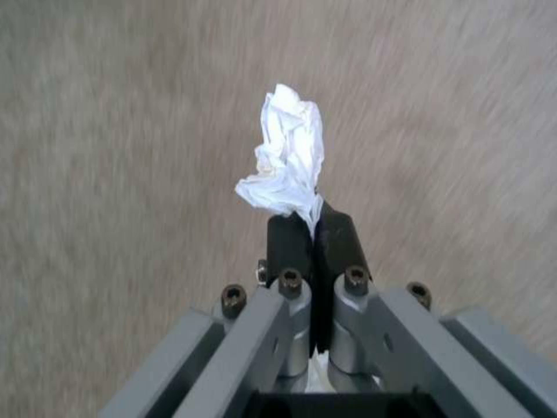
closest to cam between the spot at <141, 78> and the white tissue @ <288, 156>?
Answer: The white tissue @ <288, 156>
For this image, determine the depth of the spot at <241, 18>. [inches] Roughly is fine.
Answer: 9in
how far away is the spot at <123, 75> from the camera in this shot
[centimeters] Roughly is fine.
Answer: 22cm
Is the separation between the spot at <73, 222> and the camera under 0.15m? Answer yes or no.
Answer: No
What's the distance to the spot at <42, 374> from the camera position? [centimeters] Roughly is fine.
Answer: 17cm
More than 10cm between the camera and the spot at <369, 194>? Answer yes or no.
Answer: Yes
